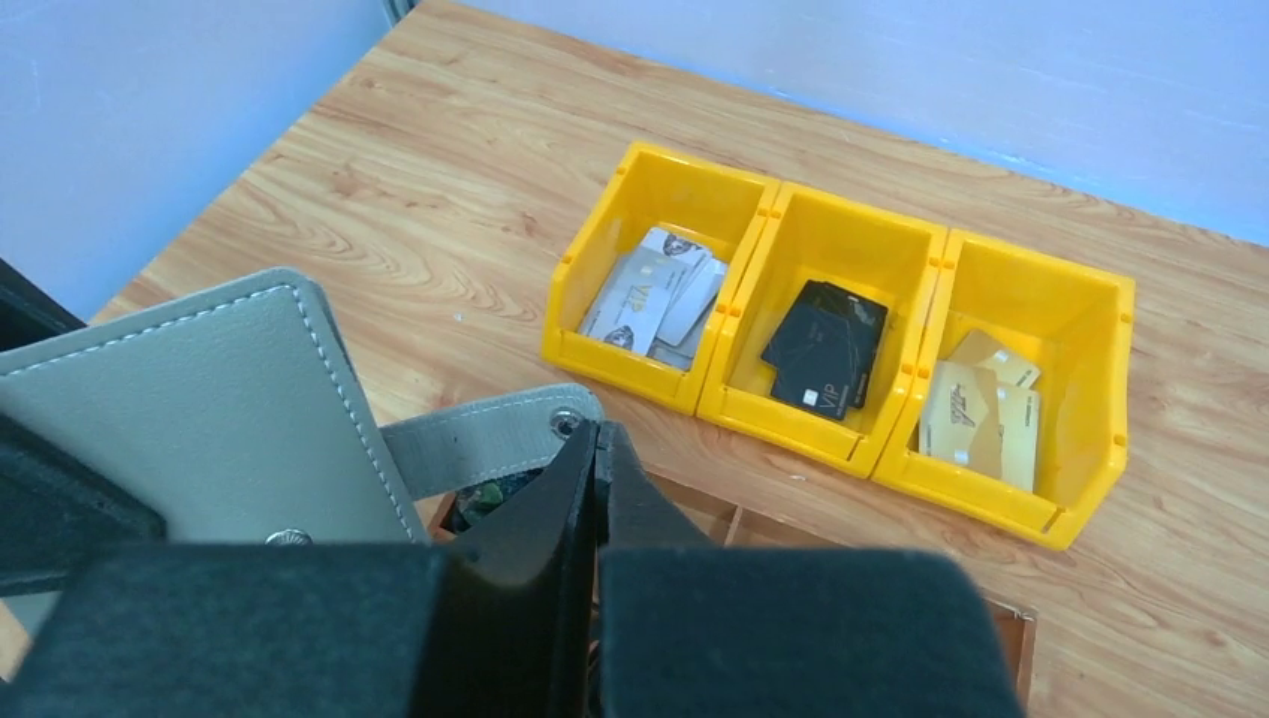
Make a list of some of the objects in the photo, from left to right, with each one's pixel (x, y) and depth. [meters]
1. white card: [633, 305], 0.498 m
2. white card: [659, 240], 0.531 m
3. white card: [698, 293], 0.502 m
4. yellow plastic bin: [722, 208], 0.510 m
5. black card: [823, 350], 0.474 m
6. yellow plastic bin: [892, 259], 0.477 m
7. gold card: [959, 421], 0.446 m
8. gold card: [977, 349], 0.477 m
9. gold card: [1019, 409], 0.450 m
10. yellow plastic bin: [1073, 320], 0.454 m

